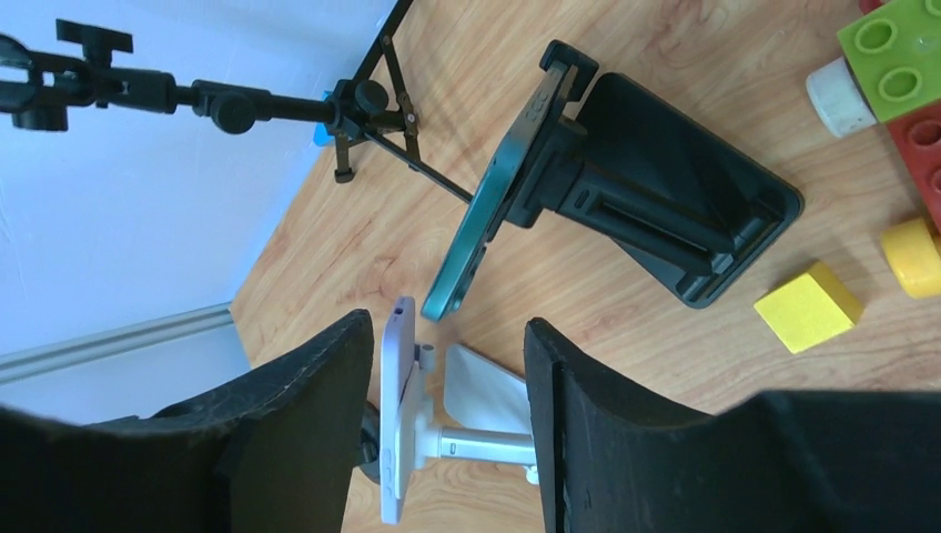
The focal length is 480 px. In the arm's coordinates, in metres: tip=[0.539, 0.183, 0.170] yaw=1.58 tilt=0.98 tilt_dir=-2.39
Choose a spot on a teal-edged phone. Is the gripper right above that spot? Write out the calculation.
Teal-edged phone: at (485, 217)
Spot straight below the gripper: (651, 255)
Error right in the image ≈ 0.002 m
Error up in the image ≈ 0.031 m
Image right, in the arm's axes = (cos(yaw), sin(yaw)) = (cos(1.58), sin(1.58)) = (-0.009, 1.000)
Image up, in the arm's axes = (-sin(yaw), cos(yaw)) = (-1.000, -0.009)
Move = error right × image right + error up × image up = 0.002 × (-0.009, 1.000) + 0.031 × (-1.000, -0.009) = (-0.031, 0.002) m
Goal = tip + move = (0.539, 0.183) + (-0.031, 0.002) = (0.508, 0.185) m
Length of the move = √((-0.031)² + 0.002²) = 0.031 m
Lined up (within 0.02 m)? 0.031 ≥ 0.02, so no
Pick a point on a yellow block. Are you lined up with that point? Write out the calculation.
Yellow block: at (808, 308)
Spot straight below the gripper: (651, 255)
Error right in the image ≈ 0.072 m
Error up in the image ≈ -0.009 m
Image right, in the arm's axes = (cos(yaw), sin(yaw)) = (cos(1.58), sin(1.58)) = (-0.009, 1.000)
Image up, in the arm's axes = (-sin(yaw), cos(yaw)) = (-1.000, -0.009)
Move = error right × image right + error up × image up = 0.072 × (-0.009, 1.000) + (-0.009) × (-1.000, -0.009) = (0.008, 0.072) m
Goal = tip + move = (0.539, 0.183) + (0.008, 0.072) = (0.547, 0.255) m
Length of the move = √(0.008² + 0.072²) = 0.072 m
Lined up (within 0.02 m)? 0.072 ≥ 0.02, so no
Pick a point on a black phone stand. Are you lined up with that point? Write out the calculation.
Black phone stand: at (677, 211)
Spot straight below the gripper: (651, 255)
Error right in the image ≈ 0.026 m
Error up in the image ≈ 0.028 m
Image right, in the arm's axes = (cos(yaw), sin(yaw)) = (cos(1.58), sin(1.58)) = (-0.009, 1.000)
Image up, in the arm's axes = (-sin(yaw), cos(yaw)) = (-1.000, -0.009)
Move = error right × image right + error up × image up = 0.026 × (-0.009, 1.000) + 0.028 × (-1.000, -0.009) = (-0.028, 0.026) m
Goal = tip + move = (0.539, 0.183) + (-0.028, 0.026) = (0.511, 0.209) m
Length of the move = √((-0.028)² + 0.026²) = 0.038 m
Lined up (within 0.02 m)? 0.038 ≥ 0.02, so no
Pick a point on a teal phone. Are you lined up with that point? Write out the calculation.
Teal phone: at (496, 189)
Spot straight below the gripper: (651, 255)
Error right in the image ≈ 0.002 m
Error up in the image ≈ 0.040 m
Image right, in the arm's axes = (cos(yaw), sin(yaw)) = (cos(1.58), sin(1.58)) = (-0.009, 1.000)
Image up, in the arm's axes = (-sin(yaw), cos(yaw)) = (-1.000, -0.009)
Move = error right × image right + error up × image up = 0.002 × (-0.009, 1.000) + 0.040 × (-1.000, -0.009) = (-0.040, 0.002) m
Goal = tip + move = (0.539, 0.183) + (-0.040, 0.002) = (0.499, 0.185) m
Length of the move = √((-0.040)² + 0.002²) = 0.040 m
Lined up (within 0.02 m)? 0.040 ≥ 0.02, so no
